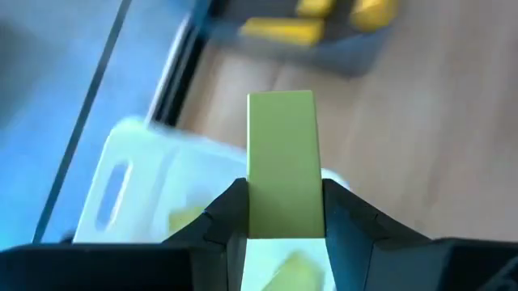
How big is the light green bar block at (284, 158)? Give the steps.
Physical size ≈ 6.2 cm
Opposite edges: (283, 92), (286, 237)
Size in the image = √((286 - 283)² + (237 - 92)²) = 145 px
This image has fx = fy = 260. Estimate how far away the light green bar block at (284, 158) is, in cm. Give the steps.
Depth = focal length × physical size / size in the image = 260 × 6.2 / 145 = 11.1 cm
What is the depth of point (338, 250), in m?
0.08
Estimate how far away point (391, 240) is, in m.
0.06
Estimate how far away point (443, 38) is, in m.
0.22
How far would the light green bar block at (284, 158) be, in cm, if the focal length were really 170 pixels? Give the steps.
Depth = focal length × physical size / size in the image = 170 × 6.2 / 145 = 7.3 cm
